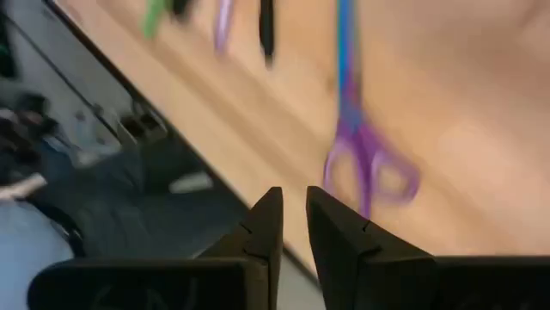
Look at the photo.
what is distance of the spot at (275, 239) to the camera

Roughly 2.6 in.

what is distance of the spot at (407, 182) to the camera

Roughly 8.7 in.

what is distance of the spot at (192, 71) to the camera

Roughly 11.7 in.

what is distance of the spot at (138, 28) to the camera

Roughly 12.4 in.

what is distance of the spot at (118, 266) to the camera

Roughly 1.3 in.

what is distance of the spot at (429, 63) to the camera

Roughly 7.0 in.

